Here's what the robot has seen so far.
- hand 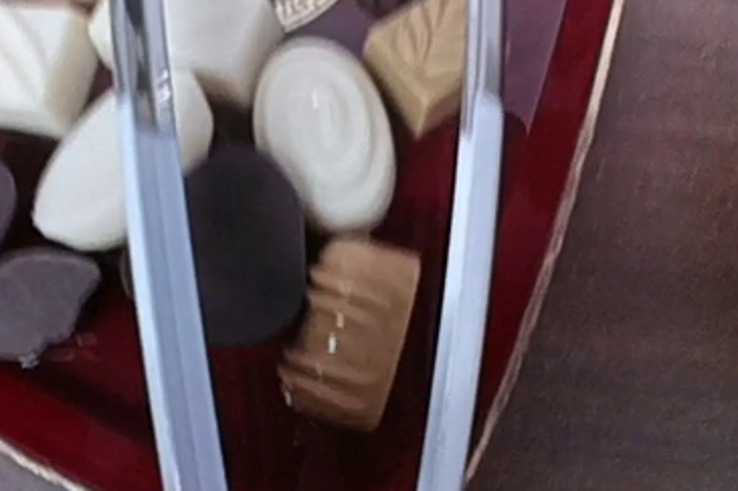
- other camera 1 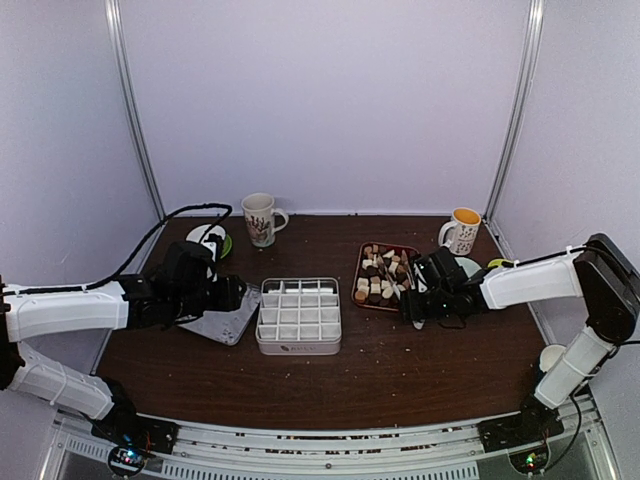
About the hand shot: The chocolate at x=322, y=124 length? approx. 3.5 centimeters
